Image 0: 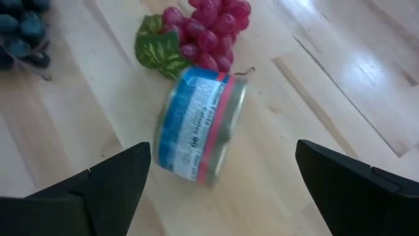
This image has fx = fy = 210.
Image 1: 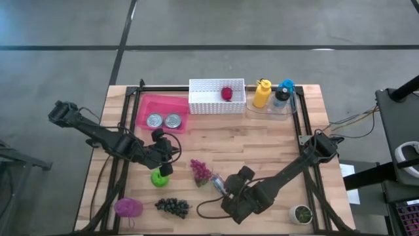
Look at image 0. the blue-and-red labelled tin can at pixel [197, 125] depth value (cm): 12.2
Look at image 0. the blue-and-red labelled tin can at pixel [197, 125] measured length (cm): 7.0
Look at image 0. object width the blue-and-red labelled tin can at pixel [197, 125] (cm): 4.4
